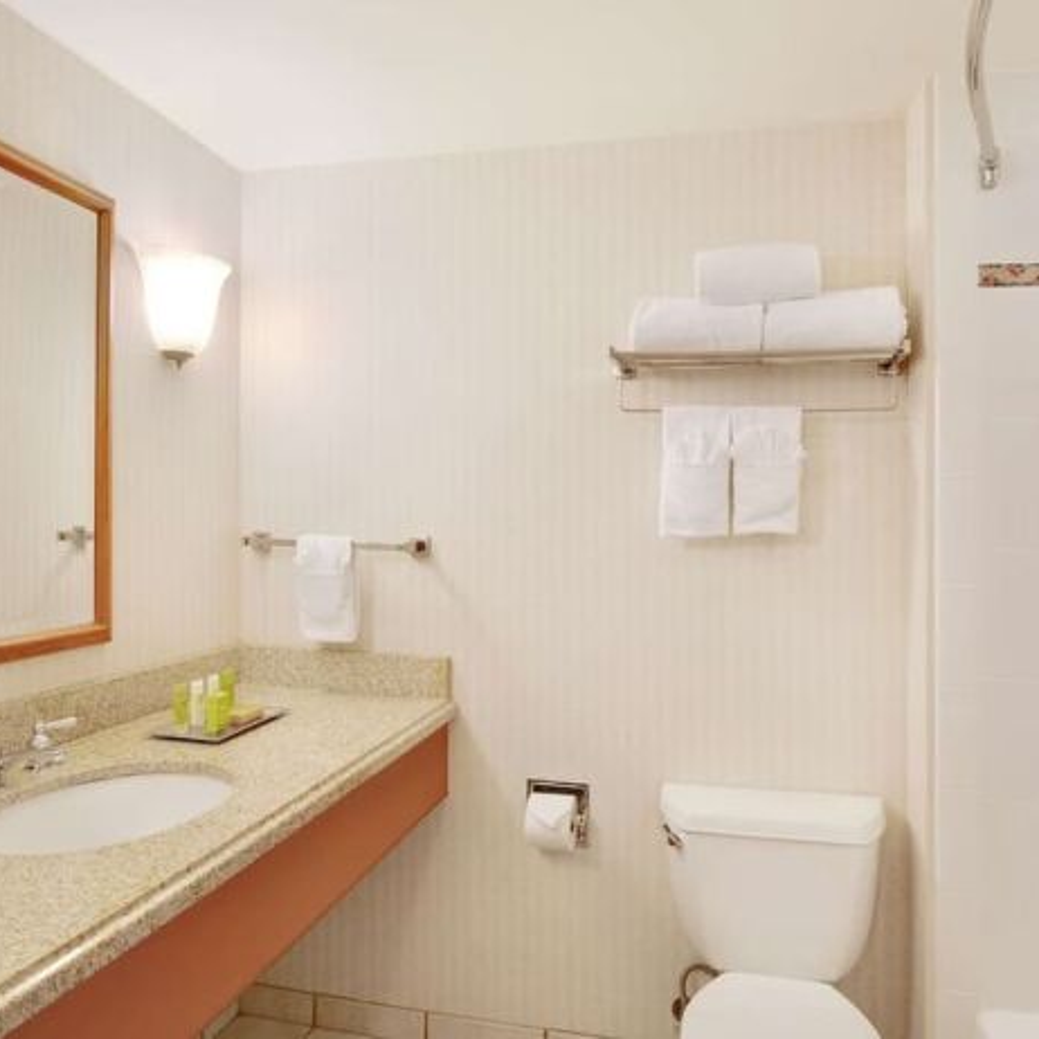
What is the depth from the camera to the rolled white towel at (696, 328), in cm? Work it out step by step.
Edges: (629, 325), (762, 325)
Actual size across the view ≈ 29.2 cm
Size in pixels = 762 - 629 = 133 px
Focal length ≈ 830 px
Depth = focal length * actual size / size in pixels = 830 * 29.2 / 133 = 182.2 cm
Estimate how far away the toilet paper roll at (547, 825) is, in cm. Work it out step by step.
Edges: (551, 793), (551, 850)
Actual size across the view ≈ 13.6 cm
Size in pixels = 850 - 793 = 57 px
Depth = focal length * actual size / size in pixels = 830 * 13.6 / 57 = 198.0 cm
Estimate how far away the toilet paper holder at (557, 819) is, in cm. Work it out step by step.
Edges: (557, 780), (557, 851)
Actual size across the view ≈ 17.5 cm
Size in pixels = 851 - 780 = 71 px
Depth = focal length * actual size / size in pixels = 830 * 17.5 / 71 = 204.6 cm
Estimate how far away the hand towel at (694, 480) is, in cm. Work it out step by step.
Edges: (694, 406), (694, 539)
Actual size across the view ≈ 30.5 cm
Size in pixels = 539 - 406 = 133 px
Depth = focal length * actual size / size in pixels = 830 * 30.5 / 133 = 190.3 cm
